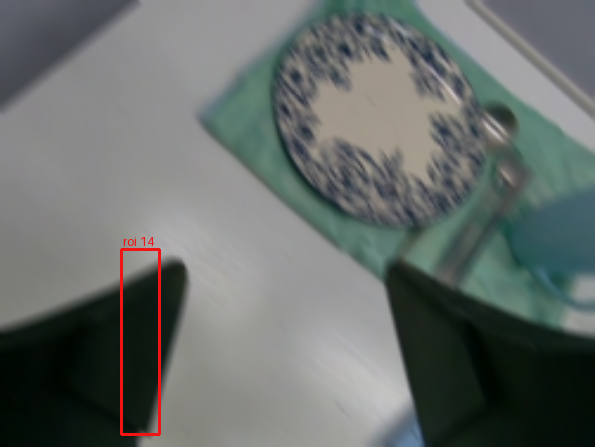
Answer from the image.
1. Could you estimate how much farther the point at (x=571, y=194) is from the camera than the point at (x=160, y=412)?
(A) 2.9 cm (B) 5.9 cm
B
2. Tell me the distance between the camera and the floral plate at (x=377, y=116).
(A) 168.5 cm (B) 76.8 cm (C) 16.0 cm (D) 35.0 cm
D
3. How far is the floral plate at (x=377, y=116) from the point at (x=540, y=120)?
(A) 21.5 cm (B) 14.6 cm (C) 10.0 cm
A
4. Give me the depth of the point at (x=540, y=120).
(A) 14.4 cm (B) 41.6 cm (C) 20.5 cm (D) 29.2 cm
B
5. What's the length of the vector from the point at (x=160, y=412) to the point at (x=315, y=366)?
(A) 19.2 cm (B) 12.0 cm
B
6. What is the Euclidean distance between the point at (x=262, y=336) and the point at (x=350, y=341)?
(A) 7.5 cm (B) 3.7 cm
A
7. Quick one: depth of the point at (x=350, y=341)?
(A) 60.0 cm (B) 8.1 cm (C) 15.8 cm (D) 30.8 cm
D
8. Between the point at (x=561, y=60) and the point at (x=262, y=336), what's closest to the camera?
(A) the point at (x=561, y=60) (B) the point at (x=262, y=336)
B
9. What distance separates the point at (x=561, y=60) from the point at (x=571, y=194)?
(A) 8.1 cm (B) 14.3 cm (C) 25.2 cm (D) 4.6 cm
C
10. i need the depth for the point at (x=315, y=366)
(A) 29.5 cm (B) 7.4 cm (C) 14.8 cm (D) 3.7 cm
A
